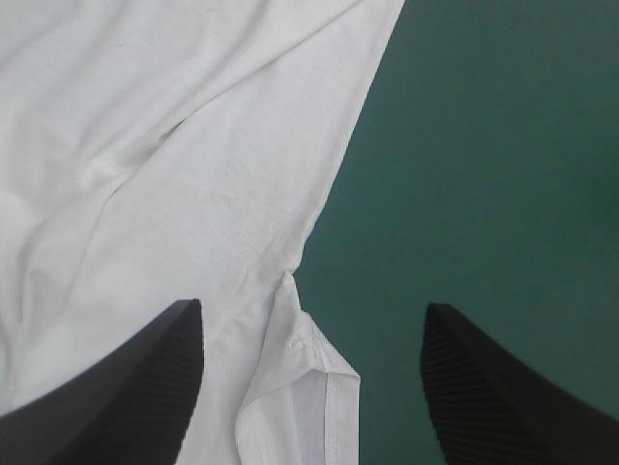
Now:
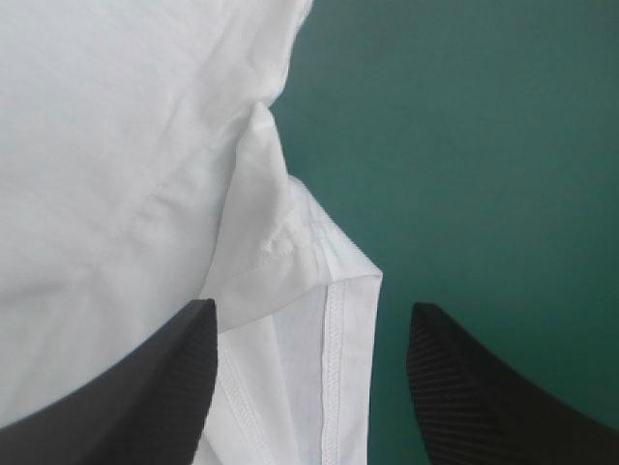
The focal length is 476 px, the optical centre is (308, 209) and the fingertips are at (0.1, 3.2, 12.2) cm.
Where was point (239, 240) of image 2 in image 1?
[274, 343]
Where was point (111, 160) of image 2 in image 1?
[213, 301]
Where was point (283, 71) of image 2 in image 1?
[299, 256]
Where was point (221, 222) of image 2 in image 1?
[265, 336]
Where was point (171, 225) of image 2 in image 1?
[240, 337]
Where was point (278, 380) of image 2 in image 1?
[295, 451]
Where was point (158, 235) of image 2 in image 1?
[232, 343]
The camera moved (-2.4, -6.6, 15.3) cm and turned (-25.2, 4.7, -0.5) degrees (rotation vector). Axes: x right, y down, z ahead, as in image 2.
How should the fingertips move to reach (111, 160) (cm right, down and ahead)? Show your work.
In image 1: (213, 301)
Lens distortion: small
With the camera's turn undone = (213, 301) rotated by (25.2, -4.7, 0.5) degrees = (170, 87)
Parallax in y = 87 - 160 = -73 px
Pixels from centre = 87 - 209 = -122 px
Depth = (focal length * move down - pixels from centre * move ahead) / parallax = (476 * (-6.6) - (-122) * 15.3) / (-73) = (-3141.6 - (-1866.6)) / (-73) = -1275 / (-73) = 17.5 cm
Right of the camera = (x - centre x) * depth / focal length = (111 - 308) * 17.5 / 476 = -7.2 cm
Down from the camera = (y - centre y) * depth / focal length = (160 - 209) * 17.5 / 476 = -1.8 cm
Offset = (right, down, depth) - fingertips = (-7.2, -1.8, 17.5) - (0.1, 3.2, 12.2) = (-7.3, -5.0, 5.3) cm
Would the fingertips close on that exact spot? no
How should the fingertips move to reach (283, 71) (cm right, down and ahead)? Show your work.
In image 1: (299, 256)
Lens distortion: small
With the camera's turn undone = (299, 256) rotated by (25.2, -4.7, 0.5) degrees = (258, 39)
Parallax in y = 39 - 71 = -32 px
Pixels from centre = 39 - 209 = -170 px
Depth = (focal length * move down - pixels from centre * move ahead) / parallax = (476 * (-6.6) - (-170) * 15.3) / (-32) = (-3141.6 - (-2601)) / (-32) = -540.6 / (-32) = 16.9 cm
Right of the camera = (x - centre x) * depth / focal length = (283 - 308) * 16.9 / 476 = -0.9 cm
Down from the camera = (y - centre y) * depth / focal length = (71 - 209) * 16.9 / 476 = -4.9 cm
Offset = (right, down, depth) - fingertips = (-0.9, -4.9, 16.9) - (0.1, 3.2, 12.2) = (-1.0, -8.1, 4.7) cm
Would the fingertips close on that exact spot? no
